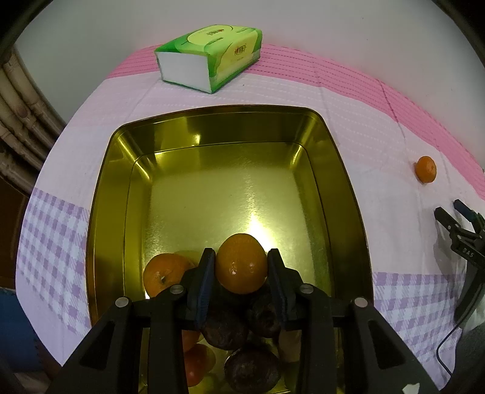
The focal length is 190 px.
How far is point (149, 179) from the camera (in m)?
0.16
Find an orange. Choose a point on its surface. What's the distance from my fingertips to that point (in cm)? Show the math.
Where the fingertips would meet: pixel (241, 255), depth ≈ 13.1 cm
Orange: pixel (241, 263), depth ≈ 10.7 cm
Ahead = object depth - fingertip depth = 10.7 - 13.1 = -2.4 cm
Right of the fingertips ≈ 0.0 cm
Down from the fingertips ≈ -0.1 cm
Straight-line distance = √(ahead² + right² + down²) = √((-2.4)² + 0.0² + (-0.1)²) = 2.4 cm
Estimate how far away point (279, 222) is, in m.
0.15
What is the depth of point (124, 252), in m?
0.13
